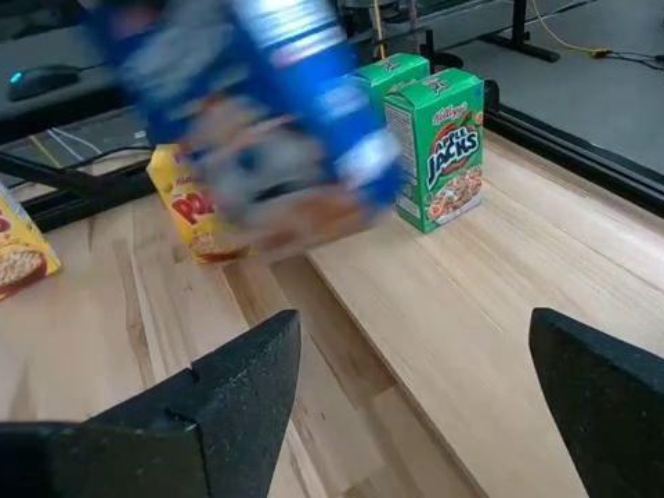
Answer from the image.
(1) My hand camera: how far up or down to the green box seen at <435, 108> from my aim? Reply in plain English.
Solution: From the hand camera's perspective, the green box seen at <435, 108> is offset from the gripper centerline by 3.6 cm up.
(2) Where does the blue cereal box seen at <233, 67> sit laterally compared with the fingertips? Reply in plain English.
Solution: Relative to the jaws, the side-to-side position of the blue cereal box seen at <233, 67> is 6.9 cm left.
(3) How far forward along the tool axis does the green box seen at <435, 108> sit relative to the gripper's fingertips? Reply in plain English.
Solution: In the pointing direction, the distance still to close between the jaws and the green box seen at <435, 108> is 26.8 cm.
(4) please estimate depth for the blue cereal box seen at <233, 67>
Reply in plain English.
Solution: The camera is separated from the blue cereal box seen at <233, 67> by 17.7 cm.
